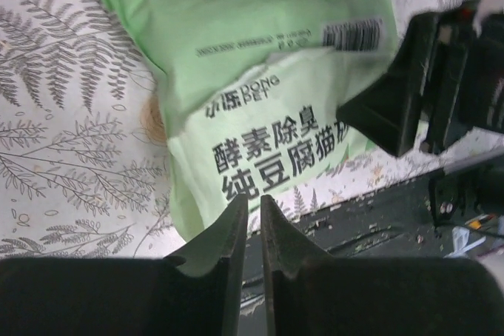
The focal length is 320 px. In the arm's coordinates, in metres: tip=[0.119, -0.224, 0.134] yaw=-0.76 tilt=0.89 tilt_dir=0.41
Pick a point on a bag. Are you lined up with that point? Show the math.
Bag: at (262, 78)
Where the gripper would land if lowered straight down: (201, 179)
Error right in the picture ≈ 0.047 m
Error up in the picture ≈ 0.075 m
Picture right, in the arm's axes = (cos(yaw), sin(yaw)) = (cos(-0.76), sin(-0.76)) = (0.725, -0.689)
Picture up, in the arm's axes = (-sin(yaw), cos(yaw)) = (0.689, 0.725)
Move = error right × picture right + error up × picture up = 0.047 × (0.725, -0.689) + 0.075 × (0.689, 0.725) = (0.086, 0.022) m
Goal = tip + move = (0.119, -0.224) + (0.086, 0.022) = (0.205, -0.202) m
Distance to move = √(0.086² + 0.022²) = 0.089 m
Lined up (within 0.02 m)? 0.089 ≥ 0.02, so no
